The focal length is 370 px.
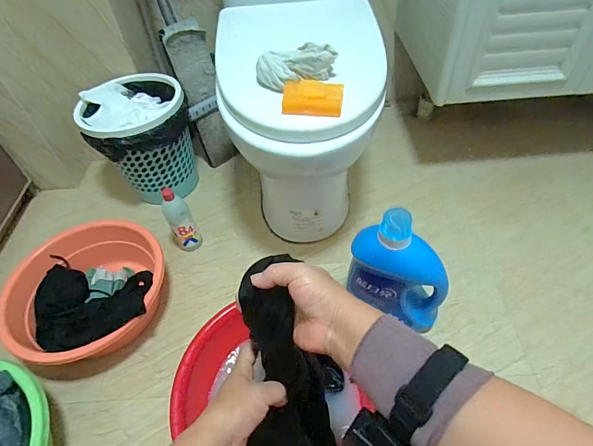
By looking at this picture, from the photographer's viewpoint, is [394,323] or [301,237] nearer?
[394,323]

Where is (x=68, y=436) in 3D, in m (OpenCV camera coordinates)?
(-0.437, 0.408, 0.705)

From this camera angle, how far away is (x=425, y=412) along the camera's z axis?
0.271 metres

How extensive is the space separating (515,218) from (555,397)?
0.426 meters

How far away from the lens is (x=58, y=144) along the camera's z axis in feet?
3.449

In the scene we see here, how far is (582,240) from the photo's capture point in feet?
2.933

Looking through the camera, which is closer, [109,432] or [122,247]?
[109,432]

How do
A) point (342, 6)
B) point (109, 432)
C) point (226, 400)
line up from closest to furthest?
point (226, 400) < point (109, 432) < point (342, 6)

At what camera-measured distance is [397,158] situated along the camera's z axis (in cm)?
110.9

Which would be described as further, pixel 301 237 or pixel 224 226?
pixel 224 226

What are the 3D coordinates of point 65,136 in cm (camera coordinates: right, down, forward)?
(-67.4, -25.3, 107.3)

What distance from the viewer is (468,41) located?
2.481ft

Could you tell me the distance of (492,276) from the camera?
848mm

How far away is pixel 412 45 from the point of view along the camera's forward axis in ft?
3.314

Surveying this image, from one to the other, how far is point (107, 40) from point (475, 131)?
1080mm

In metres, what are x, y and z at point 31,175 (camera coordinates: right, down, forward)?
(-0.772, -0.139, 1.074)

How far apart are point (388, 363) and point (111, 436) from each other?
65.8 centimetres

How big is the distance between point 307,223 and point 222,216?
0.268 metres

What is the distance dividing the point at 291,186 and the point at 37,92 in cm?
72.4

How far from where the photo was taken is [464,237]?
3.053 feet

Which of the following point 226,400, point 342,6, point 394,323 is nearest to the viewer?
point 394,323

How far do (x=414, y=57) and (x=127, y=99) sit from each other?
2.525 ft

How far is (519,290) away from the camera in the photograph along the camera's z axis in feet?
2.704
